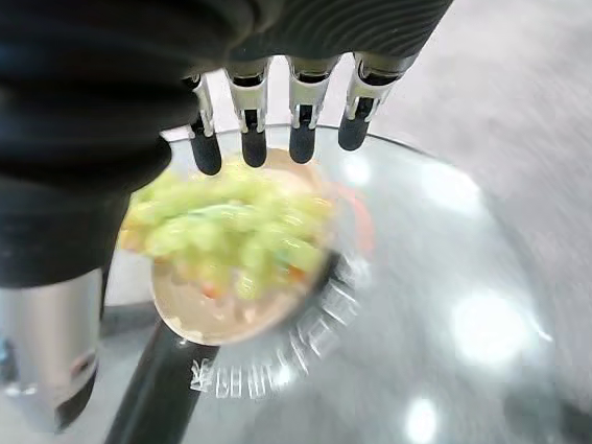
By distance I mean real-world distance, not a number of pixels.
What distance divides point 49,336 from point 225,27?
79mm

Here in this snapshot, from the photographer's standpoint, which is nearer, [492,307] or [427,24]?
[427,24]

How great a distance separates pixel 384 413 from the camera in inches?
9.17

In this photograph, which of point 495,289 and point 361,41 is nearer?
point 361,41

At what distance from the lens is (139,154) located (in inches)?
2.34

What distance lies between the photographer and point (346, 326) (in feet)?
0.86

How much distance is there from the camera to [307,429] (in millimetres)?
243

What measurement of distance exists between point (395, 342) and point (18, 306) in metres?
0.24

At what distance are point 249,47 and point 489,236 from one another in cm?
24.1

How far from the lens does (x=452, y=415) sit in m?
0.22

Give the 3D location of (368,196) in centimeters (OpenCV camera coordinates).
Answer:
(6.5, -2.2, 30.3)

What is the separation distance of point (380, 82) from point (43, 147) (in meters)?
0.10

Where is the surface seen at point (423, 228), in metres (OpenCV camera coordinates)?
(0.103, 0.005, 0.276)

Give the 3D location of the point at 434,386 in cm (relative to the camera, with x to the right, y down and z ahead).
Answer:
(9.4, 11.2, 23.0)

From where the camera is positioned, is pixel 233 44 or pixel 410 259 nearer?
pixel 233 44

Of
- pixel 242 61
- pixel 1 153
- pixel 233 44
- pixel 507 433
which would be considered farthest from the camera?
pixel 507 433

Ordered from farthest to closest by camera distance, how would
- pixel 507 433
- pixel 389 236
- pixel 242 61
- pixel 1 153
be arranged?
pixel 389 236, pixel 507 433, pixel 242 61, pixel 1 153

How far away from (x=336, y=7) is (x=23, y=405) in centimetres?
13.7

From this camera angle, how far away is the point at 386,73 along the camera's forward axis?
10.9cm

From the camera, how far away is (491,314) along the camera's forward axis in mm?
238

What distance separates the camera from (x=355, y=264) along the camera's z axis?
0.28 meters

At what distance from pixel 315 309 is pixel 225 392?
4.17 inches

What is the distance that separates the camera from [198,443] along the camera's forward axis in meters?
0.27
